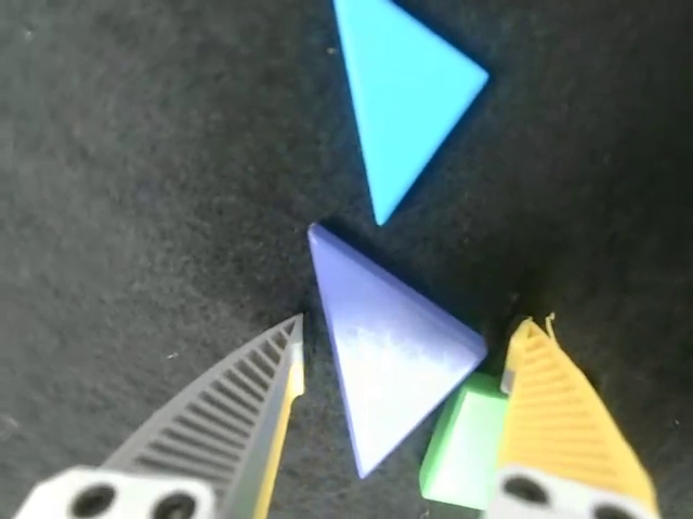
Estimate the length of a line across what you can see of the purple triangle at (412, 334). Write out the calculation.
Physical size ≈ 3.2 cm
Edges: (333, 352), (463, 324)
Size in pixels = sqrt((463 - 333)^2 + (352 - 324)^2) = 133 px
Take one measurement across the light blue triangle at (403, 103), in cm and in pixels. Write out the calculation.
Physical size ≈ 2.5 cm
Edges: (356, 112), (480, 89)
Size in pixels = sqrt((480 - 356)^2 + (112 - 89)^2) = 126 px
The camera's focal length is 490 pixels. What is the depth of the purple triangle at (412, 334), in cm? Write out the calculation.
Distance from the camera = focal length * physical size / size in pixels = 490 * 3.2 / 133 = 11.8 cm
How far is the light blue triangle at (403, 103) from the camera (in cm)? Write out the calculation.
Distance from the camera = focal length * physical size / size in pixels = 490 * 2.5 / 126 = 9.7 cm
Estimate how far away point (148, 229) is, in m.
0.116
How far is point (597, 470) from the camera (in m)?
0.080
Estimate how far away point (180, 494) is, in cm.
7.3
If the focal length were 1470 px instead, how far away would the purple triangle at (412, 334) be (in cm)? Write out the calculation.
Distance from the camera = focal length * physical size / size in pixels = 1470 * 3.2 / 133 = 35.4 cm
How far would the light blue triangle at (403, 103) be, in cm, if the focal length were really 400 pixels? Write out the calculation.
Distance from the camera = focal length * physical size / size in pixels = 400 * 2.5 / 126 = 7.9 cm
